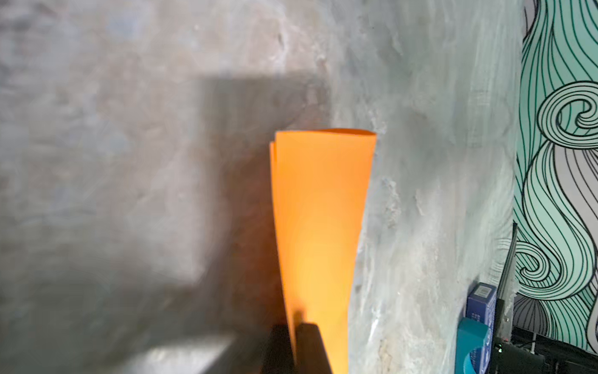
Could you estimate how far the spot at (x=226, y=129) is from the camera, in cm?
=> 7.9 cm
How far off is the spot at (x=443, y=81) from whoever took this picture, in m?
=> 0.203 m
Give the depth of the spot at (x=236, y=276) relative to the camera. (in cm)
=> 8.7 cm
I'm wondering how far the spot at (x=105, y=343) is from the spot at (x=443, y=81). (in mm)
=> 227 mm
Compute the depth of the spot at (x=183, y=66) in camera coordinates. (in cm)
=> 6.9 cm
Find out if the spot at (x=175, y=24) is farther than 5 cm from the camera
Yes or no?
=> yes
